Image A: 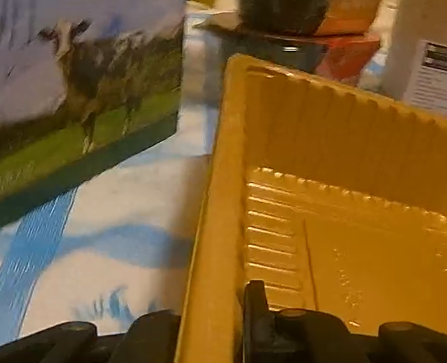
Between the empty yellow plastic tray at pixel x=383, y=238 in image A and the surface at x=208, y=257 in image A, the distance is one hundred ninety-five millimetres.
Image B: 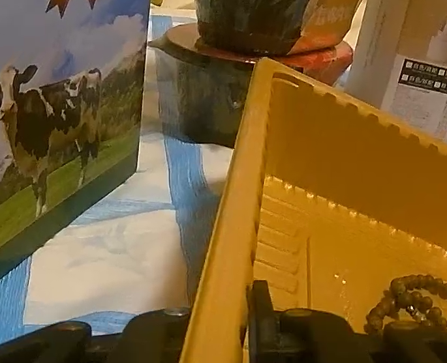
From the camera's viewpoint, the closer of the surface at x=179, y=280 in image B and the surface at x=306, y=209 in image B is the surface at x=179, y=280 in image B.
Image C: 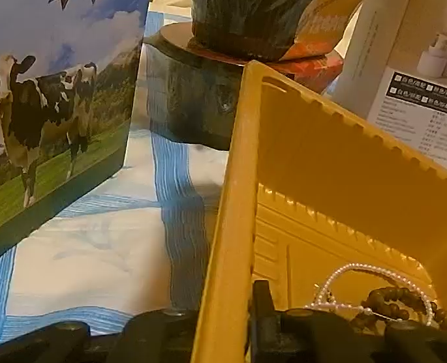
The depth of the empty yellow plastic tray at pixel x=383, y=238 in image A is two hundred ninety-four millimetres.
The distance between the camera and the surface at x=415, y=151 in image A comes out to three hundred fifteen millimetres.
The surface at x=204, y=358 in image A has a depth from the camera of ninety-six millimetres.
